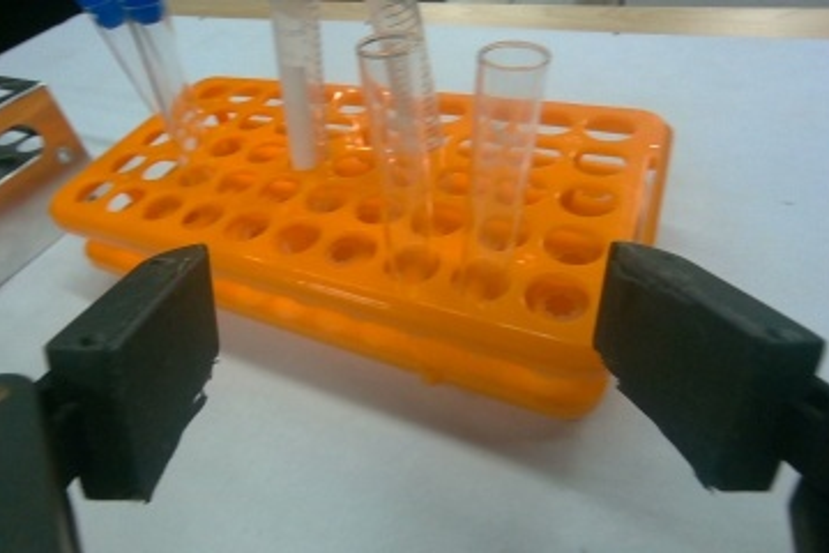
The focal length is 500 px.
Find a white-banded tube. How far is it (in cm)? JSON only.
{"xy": [300, 88], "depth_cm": 18.4}
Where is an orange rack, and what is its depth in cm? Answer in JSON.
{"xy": [344, 247], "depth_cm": 17.5}
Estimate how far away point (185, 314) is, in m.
0.085
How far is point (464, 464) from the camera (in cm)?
16.4
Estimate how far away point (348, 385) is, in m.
0.192
